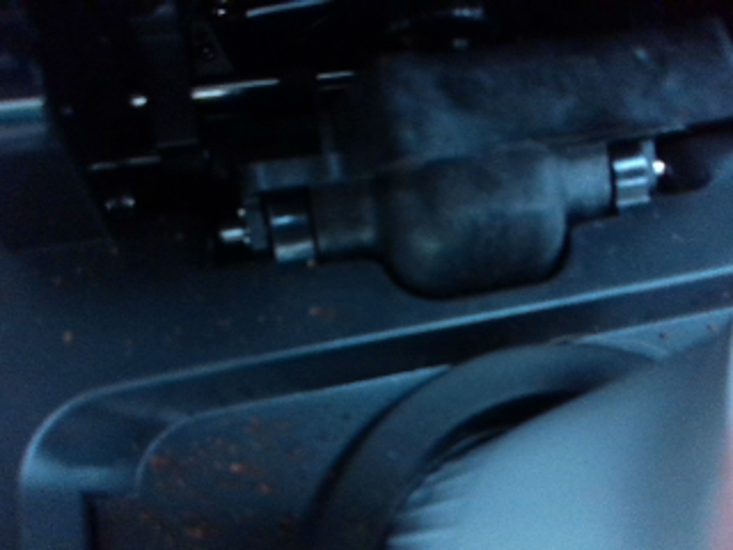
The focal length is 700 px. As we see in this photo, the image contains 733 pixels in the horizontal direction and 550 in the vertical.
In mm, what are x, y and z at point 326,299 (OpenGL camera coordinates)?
(-6, -3, -79)

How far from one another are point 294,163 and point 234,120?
0.03 meters

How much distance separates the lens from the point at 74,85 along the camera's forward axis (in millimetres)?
76

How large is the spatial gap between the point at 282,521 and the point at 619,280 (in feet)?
0.16

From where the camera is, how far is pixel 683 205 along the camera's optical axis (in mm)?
90

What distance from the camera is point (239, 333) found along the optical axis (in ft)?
0.25

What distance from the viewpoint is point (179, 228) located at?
0.08 m

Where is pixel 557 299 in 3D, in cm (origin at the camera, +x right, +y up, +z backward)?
(2.1, -0.3, -8.3)

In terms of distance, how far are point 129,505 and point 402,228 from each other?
4.2 centimetres

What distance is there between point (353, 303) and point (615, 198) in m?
0.04

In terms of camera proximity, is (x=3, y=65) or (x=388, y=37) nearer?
(x=3, y=65)

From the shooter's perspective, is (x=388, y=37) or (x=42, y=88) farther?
(x=388, y=37)

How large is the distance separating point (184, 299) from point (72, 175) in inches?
0.68

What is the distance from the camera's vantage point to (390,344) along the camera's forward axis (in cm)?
8.0

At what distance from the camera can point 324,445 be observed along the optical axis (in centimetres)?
7.9

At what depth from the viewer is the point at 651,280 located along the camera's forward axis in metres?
0.09

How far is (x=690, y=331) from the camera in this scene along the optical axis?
9.3cm

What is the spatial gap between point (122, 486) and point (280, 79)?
5.5cm

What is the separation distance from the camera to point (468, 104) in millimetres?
55

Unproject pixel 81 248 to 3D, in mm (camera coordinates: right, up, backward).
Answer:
(-33, 3, -79)
